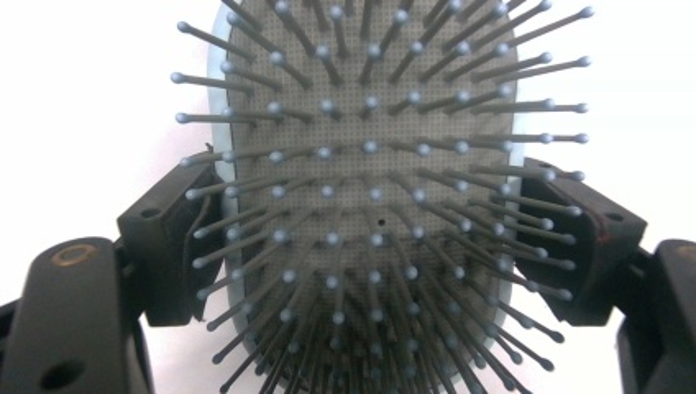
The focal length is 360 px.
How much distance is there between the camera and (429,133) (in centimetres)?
8.2

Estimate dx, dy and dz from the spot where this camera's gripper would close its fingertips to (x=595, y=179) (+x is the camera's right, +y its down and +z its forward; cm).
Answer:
(11.3, -0.4, 6.1)

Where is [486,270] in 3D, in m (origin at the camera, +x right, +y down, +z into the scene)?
(0.035, 0.018, 0.090)

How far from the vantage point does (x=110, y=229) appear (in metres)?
0.155

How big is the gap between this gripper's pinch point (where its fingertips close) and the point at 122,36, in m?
0.122

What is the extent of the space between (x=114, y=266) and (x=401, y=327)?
0.200 ft

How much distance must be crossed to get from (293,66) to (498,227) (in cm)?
6.0

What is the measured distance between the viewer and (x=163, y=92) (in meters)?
0.149

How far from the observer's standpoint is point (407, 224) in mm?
80

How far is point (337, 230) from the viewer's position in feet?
0.267

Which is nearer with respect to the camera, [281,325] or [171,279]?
[171,279]

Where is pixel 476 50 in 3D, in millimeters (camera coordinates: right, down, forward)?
(28, -32, 78)

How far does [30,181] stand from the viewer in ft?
0.489

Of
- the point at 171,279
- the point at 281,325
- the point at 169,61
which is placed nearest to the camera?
the point at 171,279

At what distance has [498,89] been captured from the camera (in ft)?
0.256

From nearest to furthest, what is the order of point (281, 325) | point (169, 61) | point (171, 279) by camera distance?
1. point (171, 279)
2. point (281, 325)
3. point (169, 61)

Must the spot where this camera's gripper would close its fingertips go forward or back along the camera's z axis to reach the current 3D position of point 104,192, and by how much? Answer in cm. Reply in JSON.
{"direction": "forward", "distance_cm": 4.5}

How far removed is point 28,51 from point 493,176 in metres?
0.183

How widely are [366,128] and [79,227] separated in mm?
144

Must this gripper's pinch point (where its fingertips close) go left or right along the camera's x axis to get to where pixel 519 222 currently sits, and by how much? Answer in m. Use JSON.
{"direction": "right", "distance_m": 0.040}

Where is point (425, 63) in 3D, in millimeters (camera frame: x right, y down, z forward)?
(17, -29, 77)

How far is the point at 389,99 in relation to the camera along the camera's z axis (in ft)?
0.259

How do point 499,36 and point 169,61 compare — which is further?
point 169,61

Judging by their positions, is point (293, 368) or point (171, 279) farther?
point (293, 368)

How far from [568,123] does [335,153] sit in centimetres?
13.5

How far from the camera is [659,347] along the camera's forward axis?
0.065m

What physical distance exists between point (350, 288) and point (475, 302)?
32 mm
